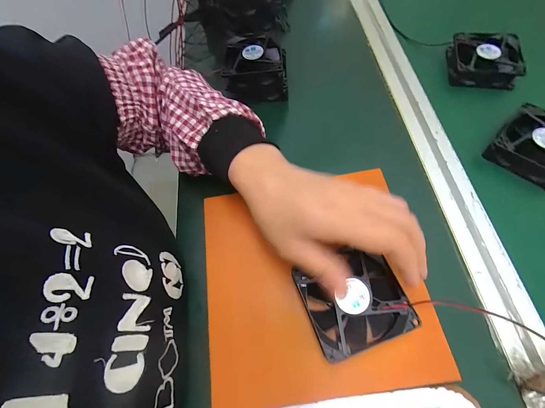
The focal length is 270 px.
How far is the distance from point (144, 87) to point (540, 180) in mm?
437

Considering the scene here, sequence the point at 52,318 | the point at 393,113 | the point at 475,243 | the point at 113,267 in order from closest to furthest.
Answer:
the point at 52,318 → the point at 113,267 → the point at 475,243 → the point at 393,113

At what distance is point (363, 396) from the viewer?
215mm

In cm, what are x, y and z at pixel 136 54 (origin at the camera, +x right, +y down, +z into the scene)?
(-14.1, -15.5, 27.6)

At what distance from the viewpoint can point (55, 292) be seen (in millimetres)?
163

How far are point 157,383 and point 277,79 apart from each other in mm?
351

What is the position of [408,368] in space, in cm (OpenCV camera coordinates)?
(11.2, 13.5, 21.9)

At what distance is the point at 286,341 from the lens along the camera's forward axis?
244 mm

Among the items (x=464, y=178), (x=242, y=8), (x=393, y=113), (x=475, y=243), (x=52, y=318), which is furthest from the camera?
(x=393, y=113)

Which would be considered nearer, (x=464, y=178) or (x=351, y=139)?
(x=464, y=178)

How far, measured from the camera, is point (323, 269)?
0.668 feet

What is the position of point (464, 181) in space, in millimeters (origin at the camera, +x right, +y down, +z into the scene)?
(218, -25, 303)

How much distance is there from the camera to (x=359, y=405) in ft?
0.701

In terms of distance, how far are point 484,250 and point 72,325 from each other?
0.359 metres

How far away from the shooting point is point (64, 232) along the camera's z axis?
184mm

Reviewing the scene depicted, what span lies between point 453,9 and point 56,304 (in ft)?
3.189

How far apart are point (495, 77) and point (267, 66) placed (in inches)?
11.82

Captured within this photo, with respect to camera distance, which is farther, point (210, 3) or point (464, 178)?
point (210, 3)

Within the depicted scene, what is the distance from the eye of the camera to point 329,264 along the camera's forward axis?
202 millimetres

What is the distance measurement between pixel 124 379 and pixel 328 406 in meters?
0.156

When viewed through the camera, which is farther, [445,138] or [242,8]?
[242,8]

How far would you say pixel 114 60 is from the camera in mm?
264

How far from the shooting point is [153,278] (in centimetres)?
22.3
